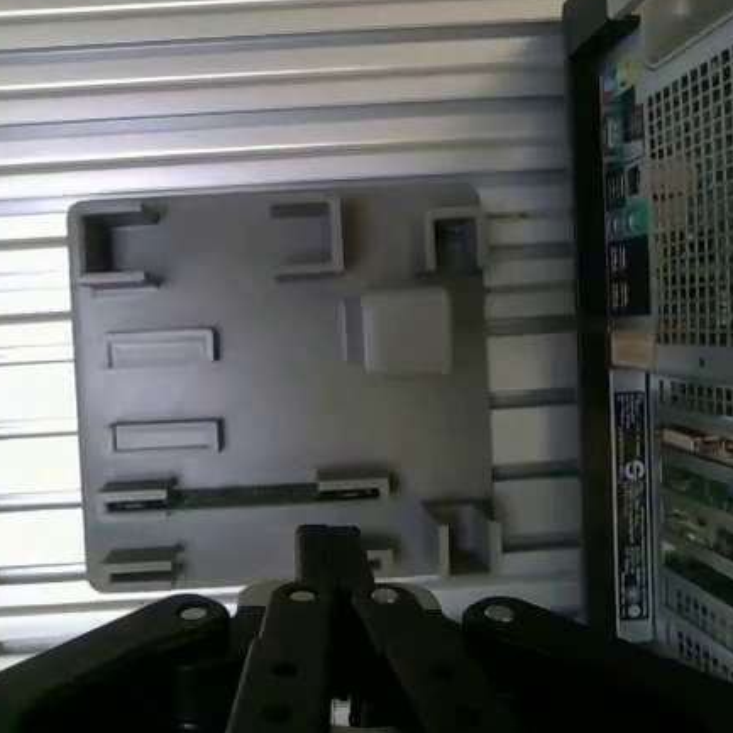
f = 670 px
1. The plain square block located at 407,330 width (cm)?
Around 2.8cm
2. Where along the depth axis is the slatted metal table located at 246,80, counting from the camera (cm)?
Around 35.7cm
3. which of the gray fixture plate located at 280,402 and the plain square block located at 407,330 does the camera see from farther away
The gray fixture plate
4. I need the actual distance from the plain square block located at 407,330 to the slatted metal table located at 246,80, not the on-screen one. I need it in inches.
Around 8.2in
